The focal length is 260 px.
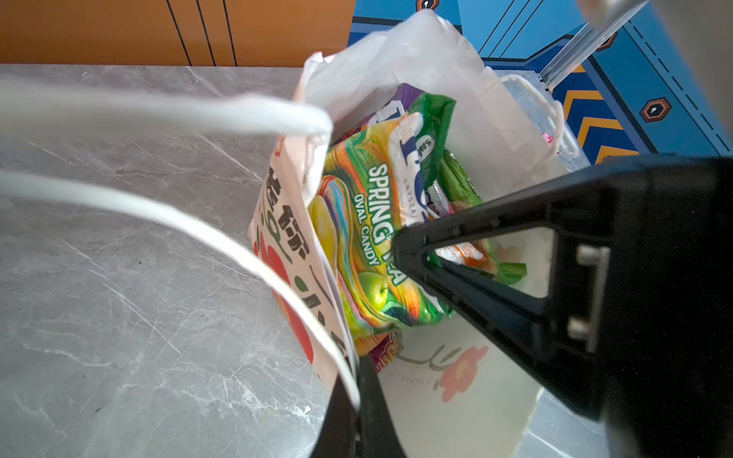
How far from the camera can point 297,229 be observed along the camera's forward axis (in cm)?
11.8

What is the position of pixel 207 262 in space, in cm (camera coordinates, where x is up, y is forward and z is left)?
(-4.6, 33.2, 19.4)

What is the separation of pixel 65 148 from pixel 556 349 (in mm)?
531

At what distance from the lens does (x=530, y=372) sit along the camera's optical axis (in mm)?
85

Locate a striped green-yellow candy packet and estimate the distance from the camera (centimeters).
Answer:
(356, 246), 13.1 centimeters

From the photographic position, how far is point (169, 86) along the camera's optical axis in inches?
15.82

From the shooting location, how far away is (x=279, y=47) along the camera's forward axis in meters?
0.458

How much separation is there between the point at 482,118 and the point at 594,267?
12.6cm

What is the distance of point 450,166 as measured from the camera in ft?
0.599

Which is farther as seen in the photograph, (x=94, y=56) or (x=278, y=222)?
(x=94, y=56)

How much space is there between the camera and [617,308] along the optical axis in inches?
2.59

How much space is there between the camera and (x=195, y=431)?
274 millimetres

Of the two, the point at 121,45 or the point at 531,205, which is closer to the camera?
the point at 531,205

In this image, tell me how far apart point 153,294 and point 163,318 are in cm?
2.9

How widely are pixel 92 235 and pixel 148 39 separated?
0.945 feet

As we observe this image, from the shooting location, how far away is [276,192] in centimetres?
12.9

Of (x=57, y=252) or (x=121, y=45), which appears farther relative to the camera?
(x=121, y=45)

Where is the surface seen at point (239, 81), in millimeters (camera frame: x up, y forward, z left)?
(228, 437, 202)
